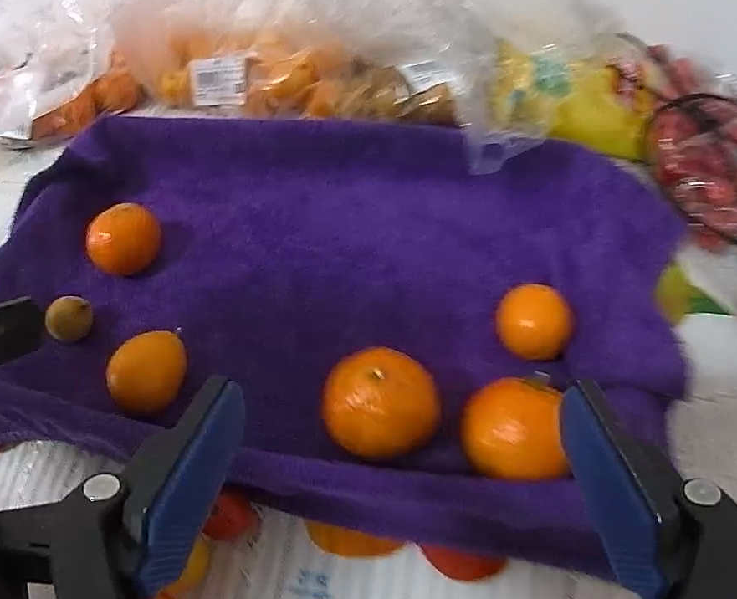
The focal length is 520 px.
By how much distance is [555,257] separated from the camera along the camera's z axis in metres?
0.256

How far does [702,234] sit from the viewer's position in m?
0.262

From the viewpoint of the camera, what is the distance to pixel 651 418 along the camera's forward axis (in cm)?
17.2

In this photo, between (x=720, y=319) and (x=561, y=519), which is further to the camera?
(x=720, y=319)

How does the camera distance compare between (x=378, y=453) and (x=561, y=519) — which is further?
(x=378, y=453)

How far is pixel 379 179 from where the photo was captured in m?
0.305

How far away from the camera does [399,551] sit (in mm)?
184

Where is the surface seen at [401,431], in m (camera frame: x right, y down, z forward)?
(0.011, 0.047, 0.181)

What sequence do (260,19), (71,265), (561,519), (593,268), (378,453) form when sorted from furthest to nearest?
(260,19) > (71,265) > (593,268) > (378,453) > (561,519)

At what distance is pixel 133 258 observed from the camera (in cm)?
25.8

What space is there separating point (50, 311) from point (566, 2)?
43.4 centimetres

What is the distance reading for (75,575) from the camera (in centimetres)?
5.7

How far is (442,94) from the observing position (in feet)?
1.038

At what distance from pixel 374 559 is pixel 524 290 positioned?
130 mm

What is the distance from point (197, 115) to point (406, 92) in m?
0.169

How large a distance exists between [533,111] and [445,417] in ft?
0.648

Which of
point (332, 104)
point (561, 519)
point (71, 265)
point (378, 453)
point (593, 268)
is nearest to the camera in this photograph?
point (561, 519)

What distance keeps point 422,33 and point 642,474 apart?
30.2 centimetres

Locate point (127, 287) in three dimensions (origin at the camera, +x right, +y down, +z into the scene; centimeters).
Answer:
(-13.4, -0.4, 26.5)

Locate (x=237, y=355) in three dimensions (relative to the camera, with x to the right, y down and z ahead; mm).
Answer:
(-62, 27, 238)

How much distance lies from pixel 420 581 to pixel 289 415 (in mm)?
89

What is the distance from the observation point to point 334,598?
0.173 metres

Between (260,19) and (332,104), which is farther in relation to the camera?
(332,104)
